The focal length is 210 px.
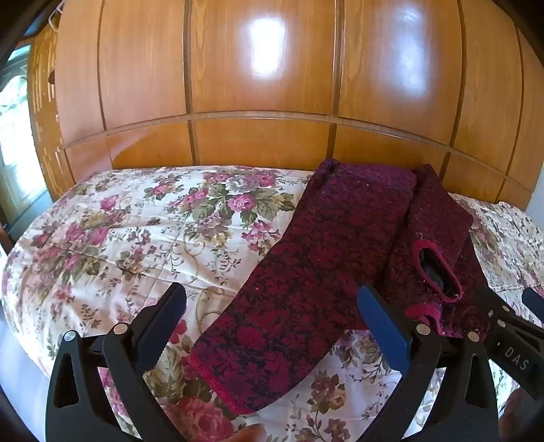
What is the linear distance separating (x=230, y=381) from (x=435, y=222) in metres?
0.422

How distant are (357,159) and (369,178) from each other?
0.174 metres

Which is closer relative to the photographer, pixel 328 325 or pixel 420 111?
pixel 328 325

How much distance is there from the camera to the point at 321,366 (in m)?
0.176

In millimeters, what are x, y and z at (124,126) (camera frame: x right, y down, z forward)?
(-510, -360, 537)

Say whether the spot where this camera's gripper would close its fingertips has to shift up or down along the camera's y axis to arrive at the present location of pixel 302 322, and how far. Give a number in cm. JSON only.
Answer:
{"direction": "down", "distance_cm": 4.9}

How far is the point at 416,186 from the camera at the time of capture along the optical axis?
43.0 cm

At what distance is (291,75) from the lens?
0.425 meters

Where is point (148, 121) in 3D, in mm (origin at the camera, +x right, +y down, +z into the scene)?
(-391, -348, 528)

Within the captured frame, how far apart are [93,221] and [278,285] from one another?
44.9cm

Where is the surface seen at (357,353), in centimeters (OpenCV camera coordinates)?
(9.4, 13.3, 18.4)

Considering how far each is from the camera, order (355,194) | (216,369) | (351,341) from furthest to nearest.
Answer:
1. (355,194)
2. (351,341)
3. (216,369)

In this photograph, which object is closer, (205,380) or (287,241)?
(205,380)

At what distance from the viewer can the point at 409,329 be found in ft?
0.209

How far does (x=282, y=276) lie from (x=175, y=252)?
0.604ft

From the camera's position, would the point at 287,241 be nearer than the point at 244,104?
Yes

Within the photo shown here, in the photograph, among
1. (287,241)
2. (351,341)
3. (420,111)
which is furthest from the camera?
(420,111)

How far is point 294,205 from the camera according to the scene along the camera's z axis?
39.6cm

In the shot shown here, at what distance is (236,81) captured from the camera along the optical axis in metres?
0.448

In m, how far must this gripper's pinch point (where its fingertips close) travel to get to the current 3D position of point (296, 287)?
0.081

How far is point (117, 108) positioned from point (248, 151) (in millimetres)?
508

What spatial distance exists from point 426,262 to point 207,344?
0.769 ft

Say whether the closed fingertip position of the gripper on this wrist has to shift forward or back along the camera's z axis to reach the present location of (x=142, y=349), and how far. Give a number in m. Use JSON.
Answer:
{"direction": "back", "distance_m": 0.071}

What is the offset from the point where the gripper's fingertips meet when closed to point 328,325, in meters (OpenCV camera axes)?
(0.053, 0.053, 0.043)

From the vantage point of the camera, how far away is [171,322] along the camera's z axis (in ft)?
0.289

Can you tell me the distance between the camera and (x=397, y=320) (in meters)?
0.070

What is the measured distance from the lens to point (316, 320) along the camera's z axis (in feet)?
0.581
